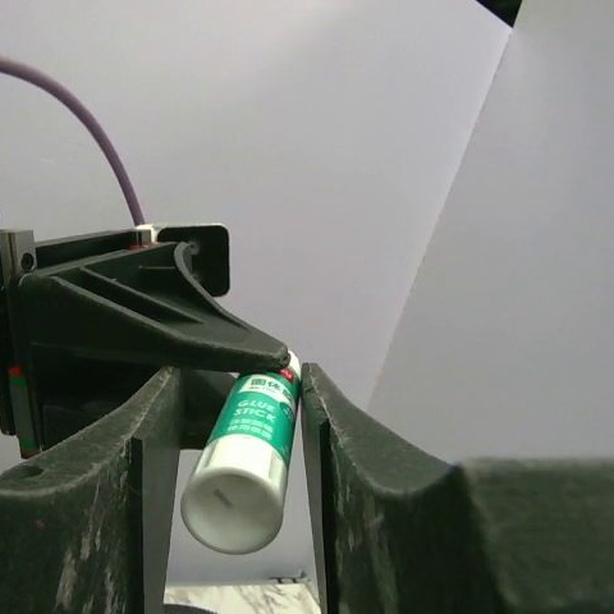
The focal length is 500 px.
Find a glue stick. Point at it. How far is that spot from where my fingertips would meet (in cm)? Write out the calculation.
Where the fingertips would meet: at (246, 376), depth ~ 14.9 cm
Glue stick: at (232, 505), depth ~ 9.7 cm
Forward = object depth - fingertip depth = 9.7 - 14.9 = -5.2 cm
Right of the fingertips ~ -0.1 cm
Down from the fingertips ~ 1.8 cm
Total distance = sqrt(forward**2 + right**2 + down**2) = sqrt((-5.2)**2 + (-0.1)**2 + 1.8**2) = 5.5 cm
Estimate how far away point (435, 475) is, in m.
0.069
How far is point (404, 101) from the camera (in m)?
0.702
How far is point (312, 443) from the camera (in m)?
0.107
